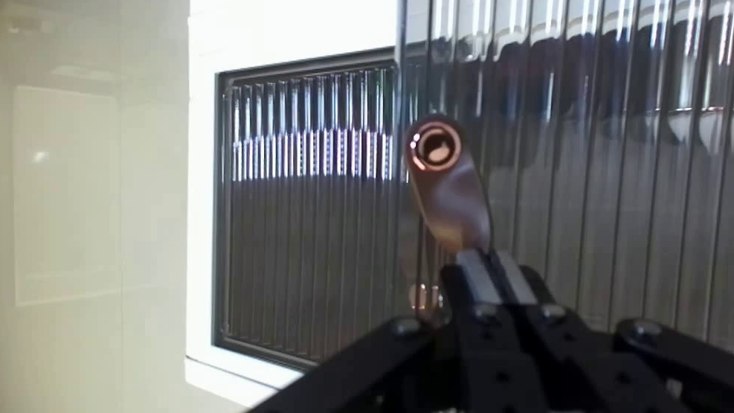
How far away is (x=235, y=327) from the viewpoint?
42.6 centimetres

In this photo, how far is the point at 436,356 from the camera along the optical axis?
4.63 inches

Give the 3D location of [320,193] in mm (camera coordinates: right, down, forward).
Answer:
(-30, -8, 363)

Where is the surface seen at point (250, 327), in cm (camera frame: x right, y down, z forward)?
(-8.8, 9.2, 41.5)

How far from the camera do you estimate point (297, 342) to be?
38.3cm

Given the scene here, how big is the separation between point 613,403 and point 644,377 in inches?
0.44

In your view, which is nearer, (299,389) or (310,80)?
(299,389)

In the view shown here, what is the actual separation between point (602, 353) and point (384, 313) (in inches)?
8.88

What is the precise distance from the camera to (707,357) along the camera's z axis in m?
0.109

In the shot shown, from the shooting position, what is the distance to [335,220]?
0.355 m

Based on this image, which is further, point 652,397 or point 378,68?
point 378,68

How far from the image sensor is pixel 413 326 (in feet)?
0.386

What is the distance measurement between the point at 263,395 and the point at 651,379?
1.133 ft

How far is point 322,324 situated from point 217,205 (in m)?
0.136

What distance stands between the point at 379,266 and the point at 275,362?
125mm

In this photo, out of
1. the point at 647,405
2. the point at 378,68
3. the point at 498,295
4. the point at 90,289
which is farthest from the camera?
the point at 90,289

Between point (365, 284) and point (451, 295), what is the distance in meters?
0.195

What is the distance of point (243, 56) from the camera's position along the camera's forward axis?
39.6cm

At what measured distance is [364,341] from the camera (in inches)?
4.49

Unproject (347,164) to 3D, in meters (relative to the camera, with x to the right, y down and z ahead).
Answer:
(-0.012, -0.027, 0.344)

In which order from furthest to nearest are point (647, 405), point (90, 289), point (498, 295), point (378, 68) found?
point (90, 289)
point (378, 68)
point (498, 295)
point (647, 405)

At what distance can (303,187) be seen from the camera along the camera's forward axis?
1.225ft
